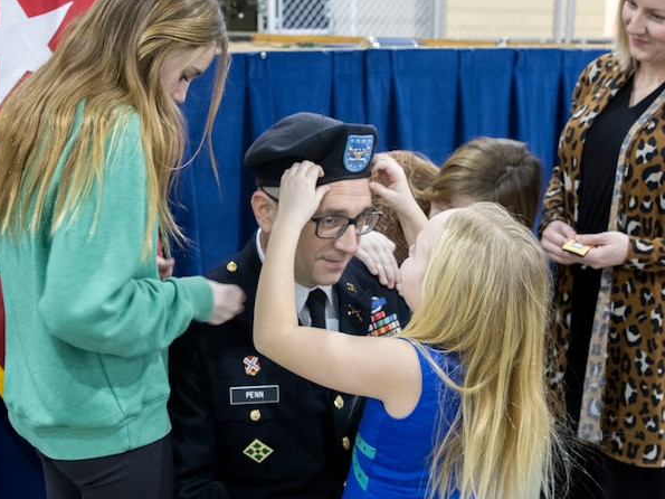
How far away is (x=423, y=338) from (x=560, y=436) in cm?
101

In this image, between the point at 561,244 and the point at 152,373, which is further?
the point at 561,244

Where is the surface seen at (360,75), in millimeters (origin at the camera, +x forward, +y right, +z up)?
(2991, 97, 606)

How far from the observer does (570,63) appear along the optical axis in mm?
3768

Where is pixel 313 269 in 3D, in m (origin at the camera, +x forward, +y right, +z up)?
(1.69, -0.04, -0.04)

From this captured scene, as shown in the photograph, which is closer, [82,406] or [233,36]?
[82,406]

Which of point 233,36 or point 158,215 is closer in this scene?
point 158,215

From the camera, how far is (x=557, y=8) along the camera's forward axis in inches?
203

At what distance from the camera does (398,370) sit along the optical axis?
143 centimetres

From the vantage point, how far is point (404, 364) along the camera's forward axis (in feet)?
4.68

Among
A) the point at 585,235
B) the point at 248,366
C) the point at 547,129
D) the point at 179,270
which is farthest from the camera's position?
the point at 547,129

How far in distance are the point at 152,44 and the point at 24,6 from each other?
850 mm

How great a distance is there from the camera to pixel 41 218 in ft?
4.67

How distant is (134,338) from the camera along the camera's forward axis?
1.41m

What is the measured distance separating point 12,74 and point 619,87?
1514 millimetres

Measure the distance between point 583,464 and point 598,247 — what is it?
2.10 ft

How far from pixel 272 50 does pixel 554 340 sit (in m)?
1.26

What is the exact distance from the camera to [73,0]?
2.13 m

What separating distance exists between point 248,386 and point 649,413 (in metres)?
1.05

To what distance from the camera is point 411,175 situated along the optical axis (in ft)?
8.30

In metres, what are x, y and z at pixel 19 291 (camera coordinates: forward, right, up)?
(1.52, -0.56, -0.07)

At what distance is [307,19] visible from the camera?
491 cm

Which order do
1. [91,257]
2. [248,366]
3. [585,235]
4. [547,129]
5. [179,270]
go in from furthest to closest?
[547,129] → [179,270] → [585,235] → [248,366] → [91,257]
